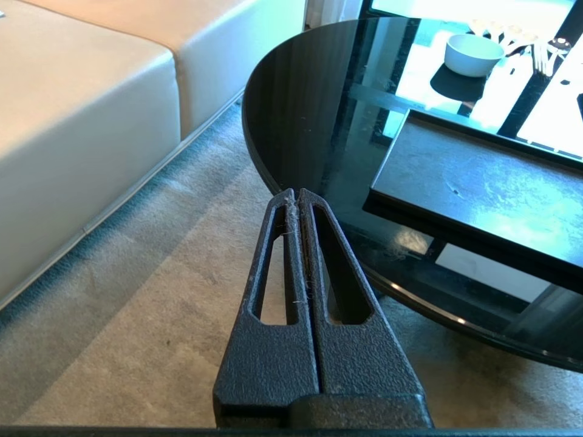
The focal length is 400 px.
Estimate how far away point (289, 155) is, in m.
0.609
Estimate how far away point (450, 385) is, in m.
0.836
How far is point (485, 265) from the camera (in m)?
0.485
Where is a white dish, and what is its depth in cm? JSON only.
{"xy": [473, 52], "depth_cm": 88.4}
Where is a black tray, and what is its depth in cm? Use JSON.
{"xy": [538, 210], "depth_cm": 55.1}
